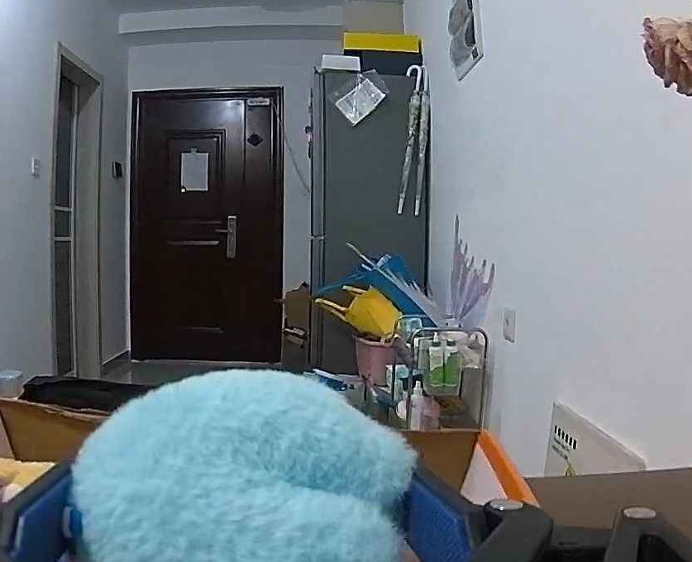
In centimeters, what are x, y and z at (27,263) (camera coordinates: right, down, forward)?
(-158.7, -10.9, 280.6)

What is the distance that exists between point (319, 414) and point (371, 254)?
2.788 meters

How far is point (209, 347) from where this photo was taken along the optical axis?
4.598 meters

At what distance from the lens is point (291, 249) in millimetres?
4592

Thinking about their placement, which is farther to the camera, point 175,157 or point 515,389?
point 175,157

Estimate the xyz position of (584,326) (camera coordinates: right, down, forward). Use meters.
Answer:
(0.514, 0.089, 1.246)

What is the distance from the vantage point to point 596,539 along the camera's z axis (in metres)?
0.089

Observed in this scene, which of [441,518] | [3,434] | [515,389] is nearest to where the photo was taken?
[441,518]

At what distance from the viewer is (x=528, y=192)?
1.594 metres

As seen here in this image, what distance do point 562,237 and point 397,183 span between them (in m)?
1.597

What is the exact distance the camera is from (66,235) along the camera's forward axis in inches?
135.82

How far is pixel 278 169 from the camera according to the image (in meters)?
4.552

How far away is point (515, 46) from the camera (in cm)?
163.1

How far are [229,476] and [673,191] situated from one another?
0.990 m

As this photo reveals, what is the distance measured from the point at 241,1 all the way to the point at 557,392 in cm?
374.5

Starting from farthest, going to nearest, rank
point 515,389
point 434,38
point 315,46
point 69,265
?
point 315,46 → point 69,265 → point 434,38 → point 515,389

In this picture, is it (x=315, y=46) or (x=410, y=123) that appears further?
(x=315, y=46)

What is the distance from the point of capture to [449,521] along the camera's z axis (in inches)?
4.23

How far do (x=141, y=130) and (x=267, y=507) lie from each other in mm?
4757

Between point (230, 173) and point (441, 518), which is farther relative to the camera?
point (230, 173)

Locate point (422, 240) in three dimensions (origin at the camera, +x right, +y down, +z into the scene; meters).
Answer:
(0.368, -0.195, 2.927)

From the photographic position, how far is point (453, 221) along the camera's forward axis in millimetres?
2450

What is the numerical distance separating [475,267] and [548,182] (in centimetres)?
69.1
